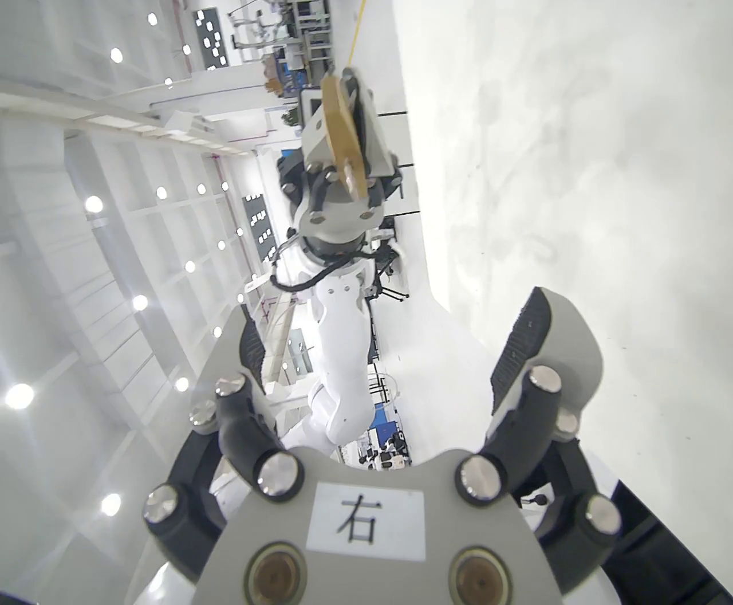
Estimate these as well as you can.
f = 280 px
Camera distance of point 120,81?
169.0 inches

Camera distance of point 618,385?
9.0 inches

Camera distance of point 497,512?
2.6 inches

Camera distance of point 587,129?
7.6 inches

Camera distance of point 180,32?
205.5 inches

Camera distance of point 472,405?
89.3 inches

